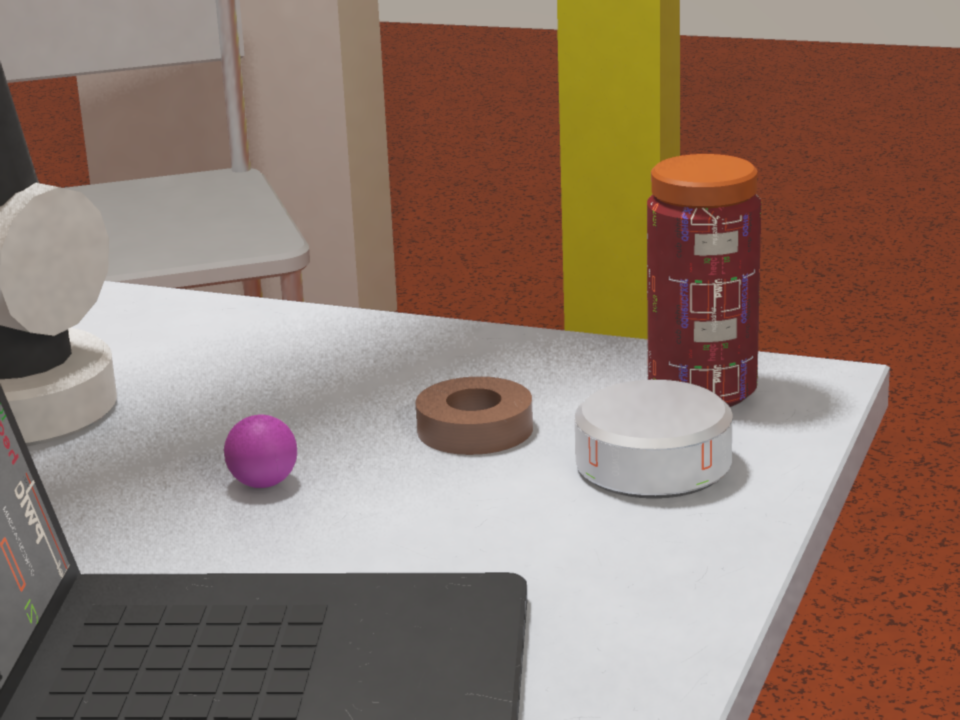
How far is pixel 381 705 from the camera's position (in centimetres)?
76.2

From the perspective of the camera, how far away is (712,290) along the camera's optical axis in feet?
3.339

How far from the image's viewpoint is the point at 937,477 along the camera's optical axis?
265.1 cm

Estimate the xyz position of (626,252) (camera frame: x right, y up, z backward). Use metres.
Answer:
(0.254, 0.186, -3.127)

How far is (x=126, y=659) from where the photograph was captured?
80.2 cm

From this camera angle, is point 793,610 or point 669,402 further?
point 669,402

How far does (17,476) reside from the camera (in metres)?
0.836

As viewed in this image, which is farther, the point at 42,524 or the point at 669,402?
the point at 669,402

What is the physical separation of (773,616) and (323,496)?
0.260m

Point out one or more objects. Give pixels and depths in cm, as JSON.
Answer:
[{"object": "ball", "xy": [260, 451], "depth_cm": 96.0}, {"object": "can", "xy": [653, 438], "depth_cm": 94.0}]

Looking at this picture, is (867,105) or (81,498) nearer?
(81,498)

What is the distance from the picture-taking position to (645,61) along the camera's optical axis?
2.985 metres

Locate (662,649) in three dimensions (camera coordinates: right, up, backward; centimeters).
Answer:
(8.2, -13.1, -81.6)

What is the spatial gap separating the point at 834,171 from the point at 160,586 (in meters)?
3.383

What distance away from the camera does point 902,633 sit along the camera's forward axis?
2260 millimetres

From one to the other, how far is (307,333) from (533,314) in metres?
2.144

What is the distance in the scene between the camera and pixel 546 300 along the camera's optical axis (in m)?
3.388

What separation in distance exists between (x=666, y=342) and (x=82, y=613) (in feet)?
1.234
